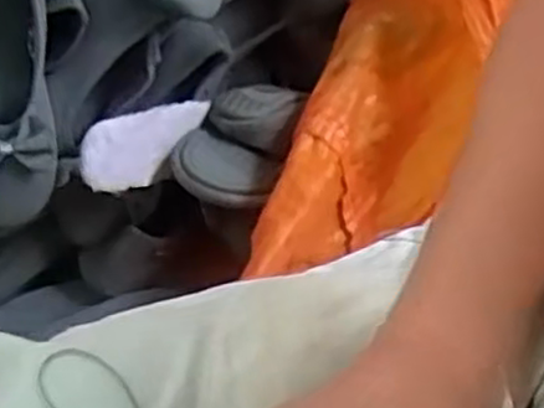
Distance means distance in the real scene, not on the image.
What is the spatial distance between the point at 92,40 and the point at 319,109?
0.22 metres

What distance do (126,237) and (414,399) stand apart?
0.53 meters

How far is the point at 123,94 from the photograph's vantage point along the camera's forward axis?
31.77 inches

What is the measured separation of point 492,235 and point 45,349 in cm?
22.9

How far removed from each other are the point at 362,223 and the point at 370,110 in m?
0.11

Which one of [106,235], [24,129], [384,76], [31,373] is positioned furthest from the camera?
[384,76]

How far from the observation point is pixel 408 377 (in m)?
0.32

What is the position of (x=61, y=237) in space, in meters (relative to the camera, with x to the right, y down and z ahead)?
(-0.210, 0.033, 0.856)

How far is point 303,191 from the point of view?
774mm

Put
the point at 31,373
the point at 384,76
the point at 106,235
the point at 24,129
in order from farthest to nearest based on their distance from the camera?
the point at 384,76 > the point at 106,235 > the point at 24,129 > the point at 31,373

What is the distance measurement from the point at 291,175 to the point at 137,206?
149 mm

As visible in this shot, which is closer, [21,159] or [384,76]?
[21,159]

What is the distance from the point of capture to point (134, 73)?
31.75 inches

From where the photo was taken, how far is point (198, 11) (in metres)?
0.79

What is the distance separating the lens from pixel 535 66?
379 millimetres

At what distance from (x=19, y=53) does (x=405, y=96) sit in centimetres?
40.8

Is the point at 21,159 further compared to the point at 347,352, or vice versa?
the point at 21,159

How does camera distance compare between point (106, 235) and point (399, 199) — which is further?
point (399, 199)

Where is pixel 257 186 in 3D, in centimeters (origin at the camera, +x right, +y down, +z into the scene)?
(-1.4, -1.6, 81.2)

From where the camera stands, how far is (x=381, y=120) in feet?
2.89

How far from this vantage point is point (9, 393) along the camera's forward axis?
43.8 cm

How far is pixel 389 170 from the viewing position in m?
0.91

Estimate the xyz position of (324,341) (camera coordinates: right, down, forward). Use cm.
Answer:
(2.6, 7.0, 44.6)
